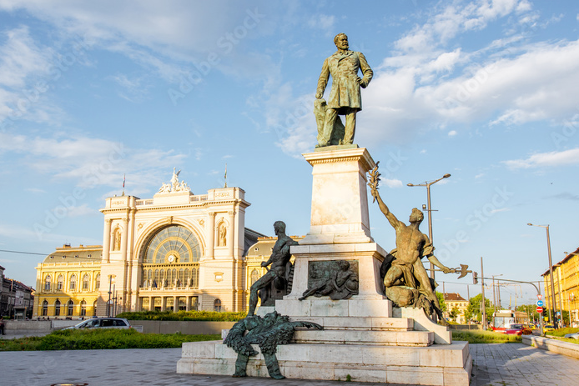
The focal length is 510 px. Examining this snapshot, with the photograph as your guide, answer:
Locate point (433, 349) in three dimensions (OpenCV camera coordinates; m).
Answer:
(2.53, 2.78, 8.95)

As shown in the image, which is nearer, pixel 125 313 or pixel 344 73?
pixel 344 73

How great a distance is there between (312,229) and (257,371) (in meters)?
3.72

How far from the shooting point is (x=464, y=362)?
943cm

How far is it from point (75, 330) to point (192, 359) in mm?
15759

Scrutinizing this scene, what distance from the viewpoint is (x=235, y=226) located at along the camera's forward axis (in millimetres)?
73286

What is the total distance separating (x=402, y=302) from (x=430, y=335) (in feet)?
3.20

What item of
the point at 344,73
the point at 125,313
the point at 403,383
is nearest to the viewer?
the point at 403,383

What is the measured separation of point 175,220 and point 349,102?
68.2m

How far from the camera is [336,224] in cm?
1191

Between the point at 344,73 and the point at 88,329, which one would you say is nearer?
the point at 344,73

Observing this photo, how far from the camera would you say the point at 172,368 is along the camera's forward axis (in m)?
11.6

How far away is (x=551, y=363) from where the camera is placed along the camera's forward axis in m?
14.4

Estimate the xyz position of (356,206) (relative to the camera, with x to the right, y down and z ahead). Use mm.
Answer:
(1550, 325, 11915)

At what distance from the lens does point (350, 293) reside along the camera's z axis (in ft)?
35.6

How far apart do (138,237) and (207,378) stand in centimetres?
7238

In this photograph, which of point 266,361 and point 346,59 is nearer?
point 266,361

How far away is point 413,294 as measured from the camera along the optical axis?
11.0m

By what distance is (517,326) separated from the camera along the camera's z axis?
143 ft

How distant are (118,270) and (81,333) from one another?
5865 cm

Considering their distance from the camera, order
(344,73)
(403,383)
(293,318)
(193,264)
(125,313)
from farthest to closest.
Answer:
(193,264) → (125,313) → (344,73) → (293,318) → (403,383)

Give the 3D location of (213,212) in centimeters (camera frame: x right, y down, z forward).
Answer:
(-1127, 288, 7418)

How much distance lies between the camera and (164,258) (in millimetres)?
78384
